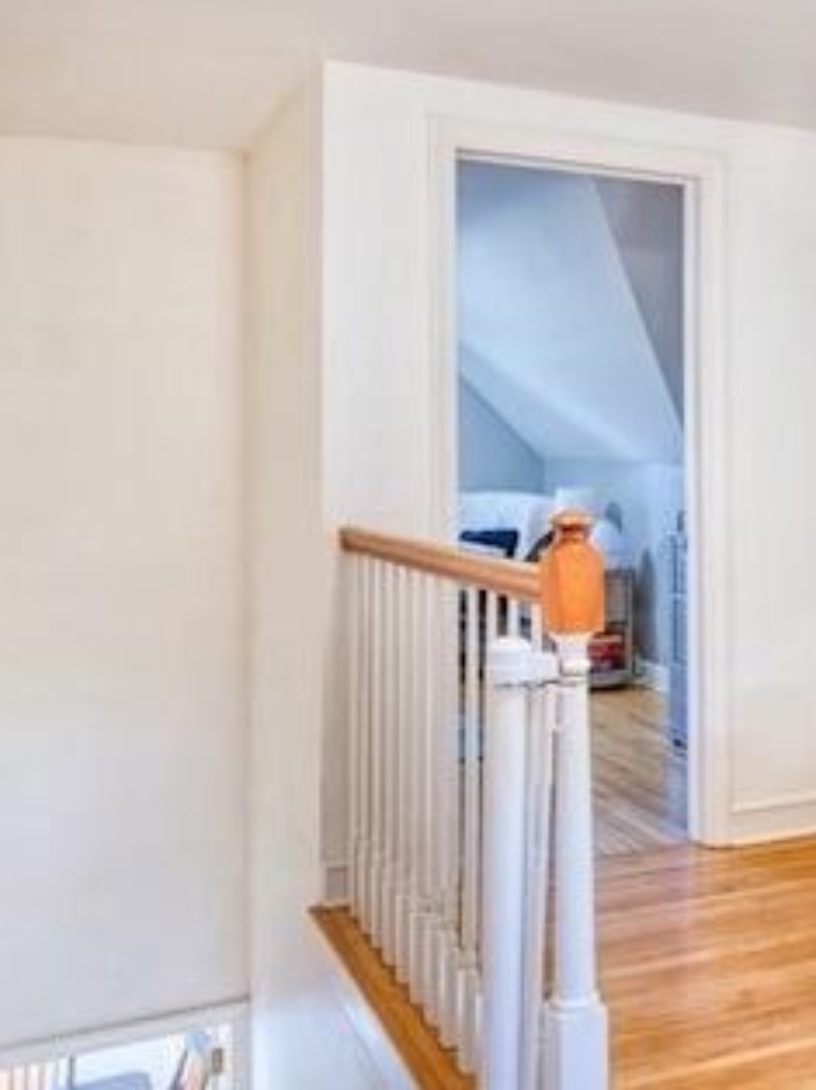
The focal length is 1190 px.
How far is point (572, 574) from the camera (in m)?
1.75
